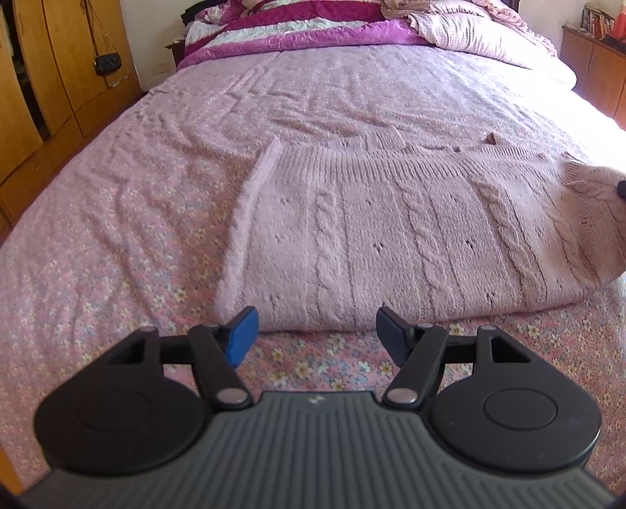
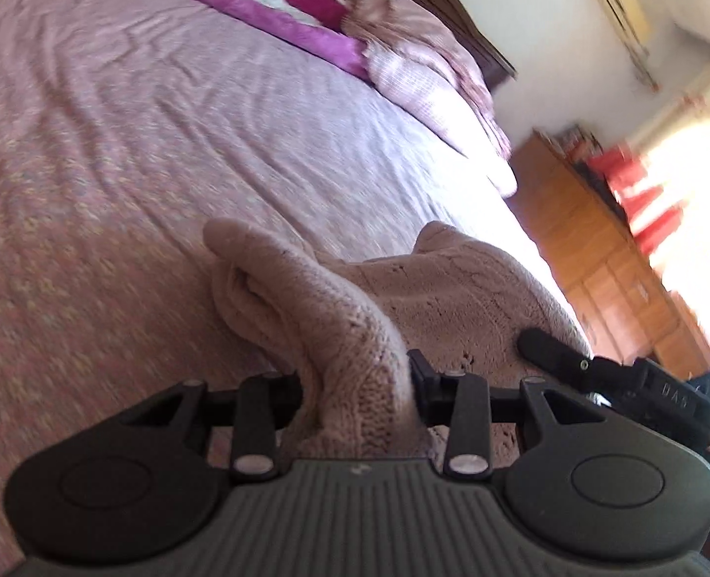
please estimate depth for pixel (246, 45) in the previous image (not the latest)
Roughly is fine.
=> roughly 99 cm
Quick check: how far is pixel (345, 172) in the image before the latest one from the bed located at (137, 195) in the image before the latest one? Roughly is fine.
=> roughly 27 cm
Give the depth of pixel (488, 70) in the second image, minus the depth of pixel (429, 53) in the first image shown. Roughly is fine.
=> 106 cm
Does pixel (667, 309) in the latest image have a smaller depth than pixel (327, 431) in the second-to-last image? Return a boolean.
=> false
